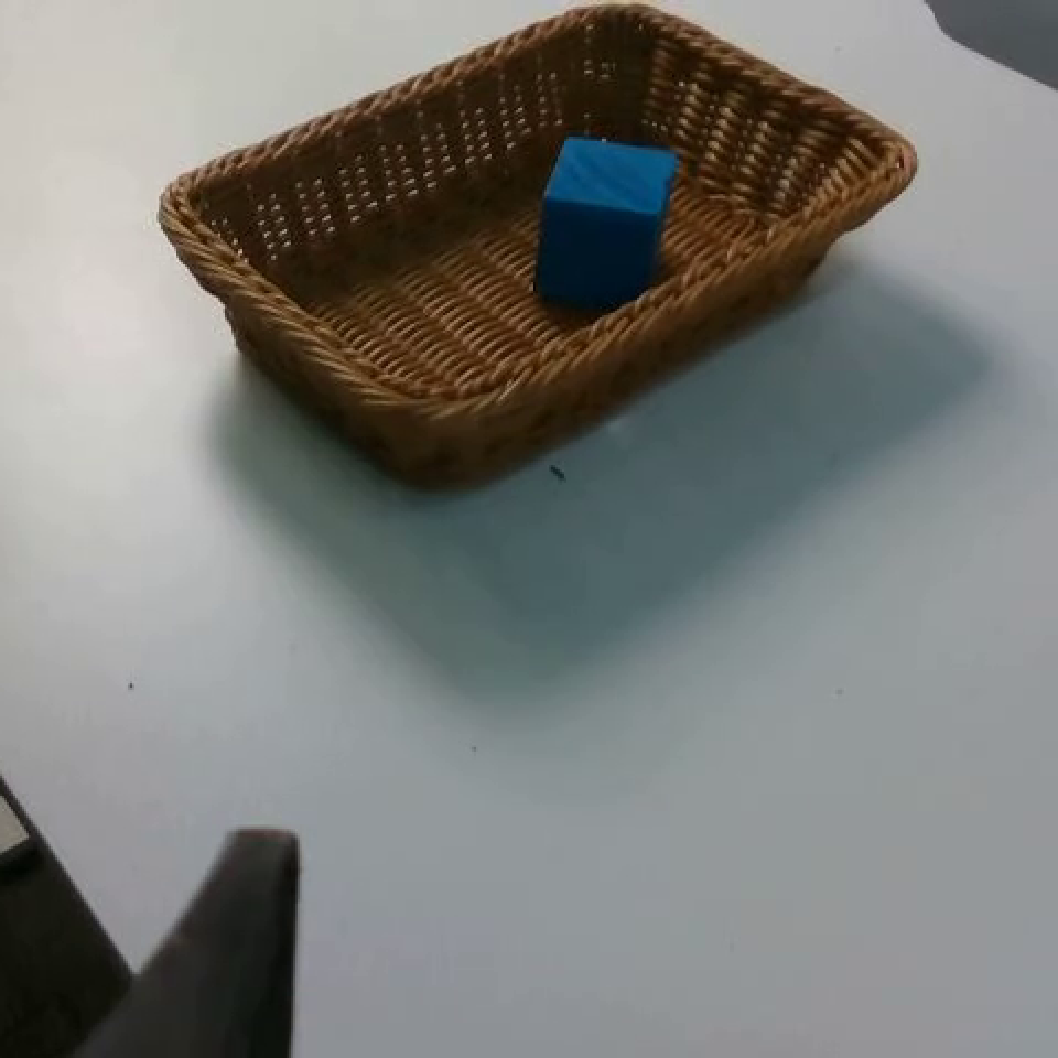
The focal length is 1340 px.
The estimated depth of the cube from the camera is fifty-seven centimetres.
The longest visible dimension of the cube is seven centimetres.
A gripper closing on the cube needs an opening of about five centimetres.
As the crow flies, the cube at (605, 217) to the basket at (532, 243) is eight centimetres.
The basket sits sixty-four centimetres from the camera.
